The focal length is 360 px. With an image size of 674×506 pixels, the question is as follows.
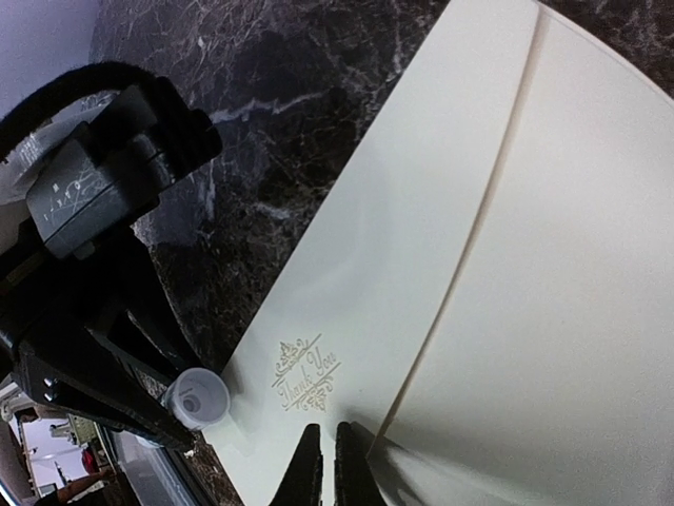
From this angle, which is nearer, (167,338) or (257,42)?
(257,42)

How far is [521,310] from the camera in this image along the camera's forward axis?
6.0 cm

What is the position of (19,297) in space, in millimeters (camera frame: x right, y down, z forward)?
(-100, 14, 87)

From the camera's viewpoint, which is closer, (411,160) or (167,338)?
(411,160)

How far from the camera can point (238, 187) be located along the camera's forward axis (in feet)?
0.398

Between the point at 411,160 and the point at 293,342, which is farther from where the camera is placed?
the point at 293,342

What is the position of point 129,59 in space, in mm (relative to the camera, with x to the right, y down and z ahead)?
(-154, -150, 223)

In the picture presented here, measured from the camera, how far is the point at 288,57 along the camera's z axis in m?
0.097

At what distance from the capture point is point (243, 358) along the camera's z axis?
130mm

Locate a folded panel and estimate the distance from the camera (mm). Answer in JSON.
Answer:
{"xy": [569, 316], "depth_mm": 53}

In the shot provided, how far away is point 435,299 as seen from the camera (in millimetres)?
73

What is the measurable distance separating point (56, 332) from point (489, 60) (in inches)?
5.48

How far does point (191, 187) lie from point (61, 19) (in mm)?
513

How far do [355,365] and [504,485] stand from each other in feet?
0.159

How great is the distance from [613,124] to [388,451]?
9.0cm

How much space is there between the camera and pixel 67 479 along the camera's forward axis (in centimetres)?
220.4

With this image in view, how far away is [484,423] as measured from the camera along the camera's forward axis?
0.066 metres

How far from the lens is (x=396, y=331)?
0.264 feet
